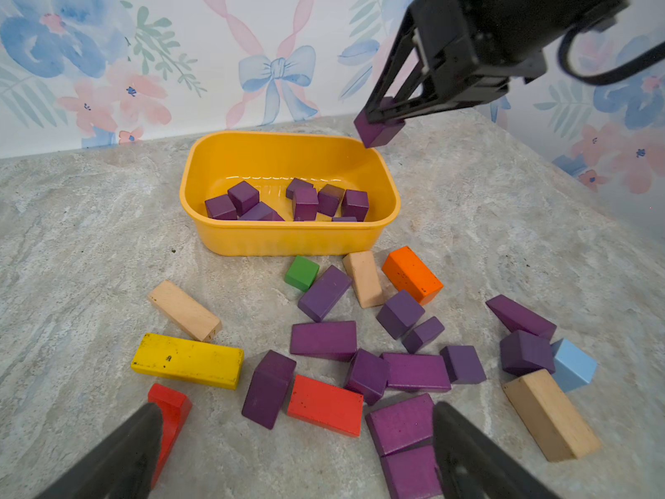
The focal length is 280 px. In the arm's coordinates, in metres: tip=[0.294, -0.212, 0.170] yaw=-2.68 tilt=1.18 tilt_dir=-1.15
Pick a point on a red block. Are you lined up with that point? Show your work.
Red block: at (326, 403)
Going straight down, the gripper lands at: (279, 467)
Error right in the image ≈ 0.036 m
Error up in the image ≈ 0.038 m
Image right, in the arm's axes = (cos(yaw), sin(yaw)) = (cos(-2.68), sin(-2.68)) = (-0.895, -0.445)
Image up, in the arm's axes = (-sin(yaw), cos(yaw)) = (0.445, -0.895)
Move = error right × image right + error up × image up = 0.036 × (-0.895, -0.445) + 0.038 × (0.445, -0.895) = (-0.015, -0.050) m
Goal = tip + move = (0.294, -0.212) + (-0.015, -0.050) = (0.279, -0.262) m
Distance to move = √((-0.015)² + (-0.050)²) = 0.052 m
Lined up (within 0.02 m)? 0.052 ≥ 0.02, so no
